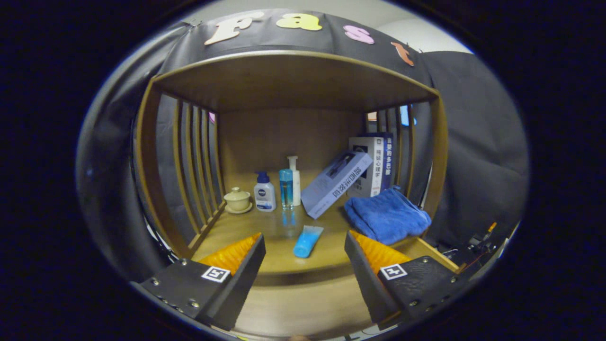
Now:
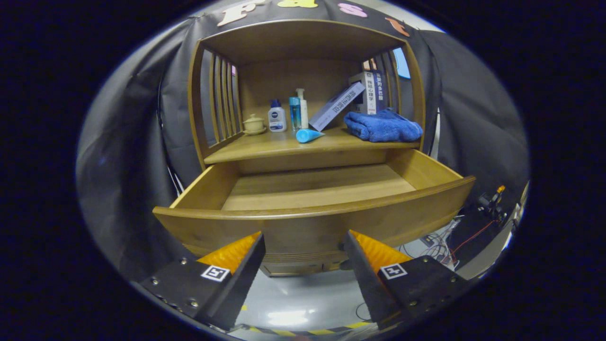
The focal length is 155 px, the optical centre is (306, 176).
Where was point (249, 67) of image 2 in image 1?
[231, 117]
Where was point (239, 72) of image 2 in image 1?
[219, 122]
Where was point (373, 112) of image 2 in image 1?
[377, 191]
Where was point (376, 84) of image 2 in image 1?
[385, 154]
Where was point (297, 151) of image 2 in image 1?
[296, 271]
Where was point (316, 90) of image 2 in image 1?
[310, 154]
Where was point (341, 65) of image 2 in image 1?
[341, 119]
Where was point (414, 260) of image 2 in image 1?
on the gripper
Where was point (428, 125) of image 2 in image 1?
[423, 176]
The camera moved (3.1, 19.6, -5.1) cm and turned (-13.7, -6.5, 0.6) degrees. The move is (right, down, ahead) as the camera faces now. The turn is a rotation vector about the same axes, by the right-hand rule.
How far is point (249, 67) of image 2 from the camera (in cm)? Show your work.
In image 1: (231, 117)
Lens distortion: too large to triangulate
Depth by eye: about 46.3 cm
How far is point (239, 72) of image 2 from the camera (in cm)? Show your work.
In image 1: (219, 122)
Lens distortion: too large to triangulate
Depth by eye: about 46.7 cm
